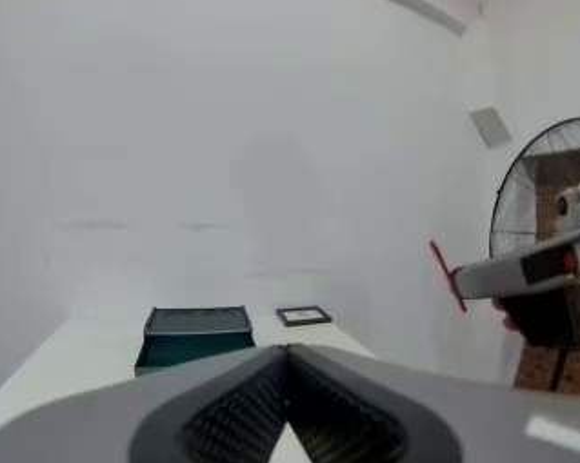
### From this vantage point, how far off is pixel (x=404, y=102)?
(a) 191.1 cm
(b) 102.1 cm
b

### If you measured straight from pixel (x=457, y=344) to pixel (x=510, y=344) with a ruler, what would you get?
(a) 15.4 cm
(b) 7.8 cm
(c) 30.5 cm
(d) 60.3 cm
c

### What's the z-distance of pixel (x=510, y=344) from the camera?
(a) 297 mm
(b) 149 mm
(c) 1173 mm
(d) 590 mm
c

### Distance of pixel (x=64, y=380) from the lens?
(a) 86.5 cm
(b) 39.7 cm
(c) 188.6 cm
b

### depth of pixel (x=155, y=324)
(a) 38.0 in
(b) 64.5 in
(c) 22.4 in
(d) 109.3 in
c

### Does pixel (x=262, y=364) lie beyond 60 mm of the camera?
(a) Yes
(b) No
a

